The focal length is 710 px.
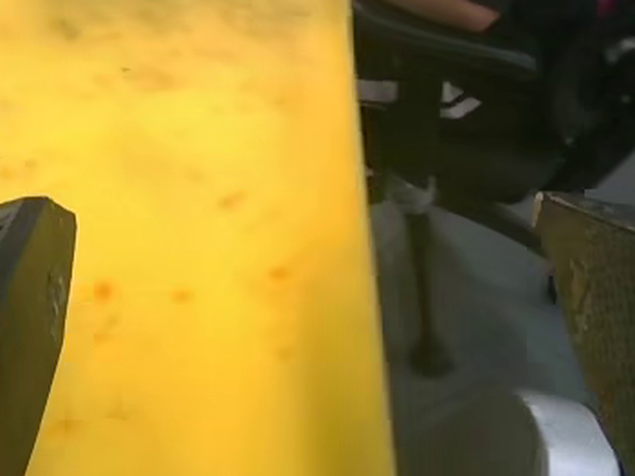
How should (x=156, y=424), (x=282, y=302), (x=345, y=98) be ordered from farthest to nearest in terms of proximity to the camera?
(x=345, y=98) > (x=282, y=302) > (x=156, y=424)

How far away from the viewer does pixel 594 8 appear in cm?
83.0

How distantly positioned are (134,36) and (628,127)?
2.488 ft

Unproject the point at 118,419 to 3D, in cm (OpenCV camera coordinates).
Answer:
(-5.0, 4.5, 17.7)

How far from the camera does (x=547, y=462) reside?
0.331 metres

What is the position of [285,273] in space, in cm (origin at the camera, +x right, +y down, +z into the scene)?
(-1.0, 1.0, 22.4)

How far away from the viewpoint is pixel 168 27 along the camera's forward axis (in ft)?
1.055

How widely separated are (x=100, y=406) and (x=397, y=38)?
0.599m

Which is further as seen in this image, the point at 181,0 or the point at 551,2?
the point at 551,2

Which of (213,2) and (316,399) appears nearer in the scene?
(316,399)

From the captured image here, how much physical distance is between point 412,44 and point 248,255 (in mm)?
554

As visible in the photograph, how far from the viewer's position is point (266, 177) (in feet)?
0.836

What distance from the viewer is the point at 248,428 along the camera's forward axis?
0.184m

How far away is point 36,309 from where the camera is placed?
79 millimetres

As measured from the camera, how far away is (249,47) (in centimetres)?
32.1

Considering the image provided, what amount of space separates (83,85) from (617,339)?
0.791ft

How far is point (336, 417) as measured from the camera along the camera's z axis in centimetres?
19.2
